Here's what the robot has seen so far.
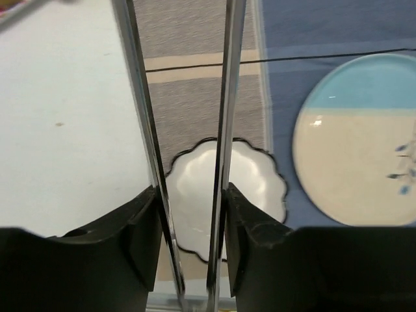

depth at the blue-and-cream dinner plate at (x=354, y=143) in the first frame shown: 307 millimeters
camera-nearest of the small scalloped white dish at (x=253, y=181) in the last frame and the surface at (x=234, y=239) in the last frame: the surface at (x=234, y=239) in the last frame
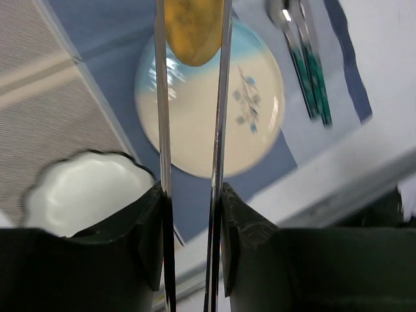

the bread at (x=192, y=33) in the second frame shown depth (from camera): 168 millimeters
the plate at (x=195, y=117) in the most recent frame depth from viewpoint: 331 millimeters
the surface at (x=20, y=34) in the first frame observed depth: 299 millimeters
